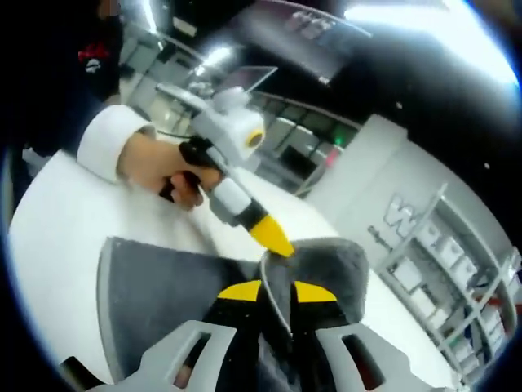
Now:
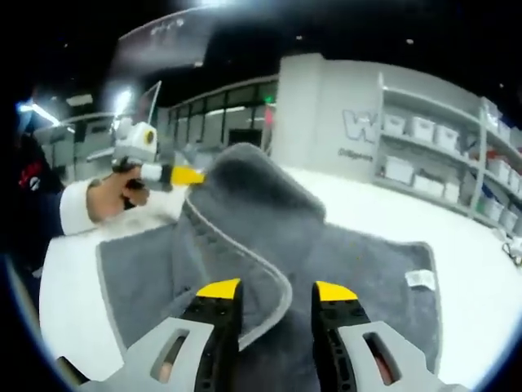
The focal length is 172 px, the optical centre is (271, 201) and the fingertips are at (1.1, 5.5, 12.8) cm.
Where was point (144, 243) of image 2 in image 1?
[173, 269]
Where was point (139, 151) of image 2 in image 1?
[229, 147]
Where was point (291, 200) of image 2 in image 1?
[350, 308]
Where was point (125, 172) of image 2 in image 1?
[194, 164]
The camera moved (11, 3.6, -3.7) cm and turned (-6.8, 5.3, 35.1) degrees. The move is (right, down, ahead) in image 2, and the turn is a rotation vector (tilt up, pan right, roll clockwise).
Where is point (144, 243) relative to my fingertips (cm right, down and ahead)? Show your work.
Match in image 1: (173, 269)
Lens distortion: too large to triangulate
Depth by eye ≈ 17.0 cm
Right of the camera ≈ -16.1 cm
Down from the camera ≈ 5.4 cm
From the fingertips = (right, down, depth) − fingertips = (-16.1, 5.4, 17.0) − (1.1, 5.5, 12.8) = (-17.2, -0.1, 4.2) cm
Would the fingertips close on that exact spot? no
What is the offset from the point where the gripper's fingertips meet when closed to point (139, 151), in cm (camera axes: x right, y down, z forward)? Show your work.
Match in image 1: (229, 147)
Lens distortion: too large to triangulate
Depth by eye ≈ 20.1 cm
Right of the camera ≈ -20.7 cm
Down from the camera ≈ -7.8 cm
From the fingertips = (right, down, depth) − fingertips = (-20.7, -7.8, 20.1) − (1.1, 5.5, 12.8) = (-21.8, -13.3, 7.3) cm
Would the fingertips close on that exact spot? no
